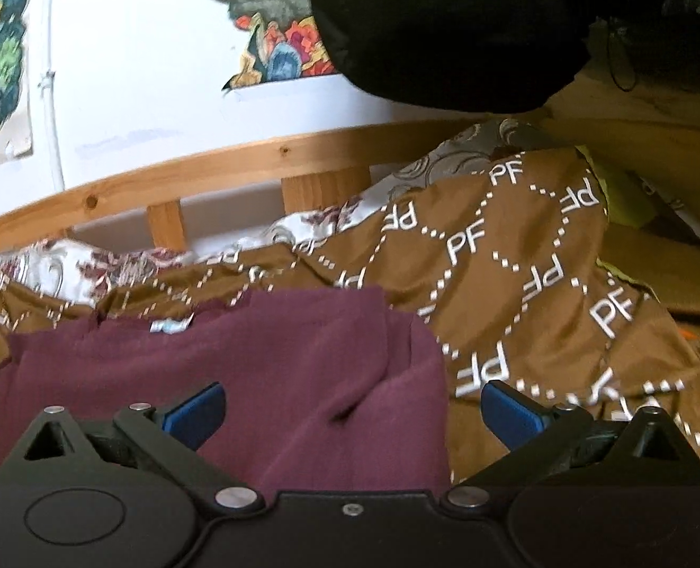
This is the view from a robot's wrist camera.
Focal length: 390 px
Input: The maroon garment at x=243, y=373 vs the surface at x=363, y=83: is the first one farther from the camera? Yes or no?
Output: No
Input: The surface at x=63, y=371 vs the surface at x=447, y=365: is the first one farther from the camera? Yes or no?
Output: Yes
Input: The surface at x=621, y=241 vs the surface at x=170, y=155: is the first one farther from the camera? Yes or no?
Output: No
Input: what is distance between the surface at x=363, y=83 and the surface at x=63, y=371
Output: Just about 0.37 m.
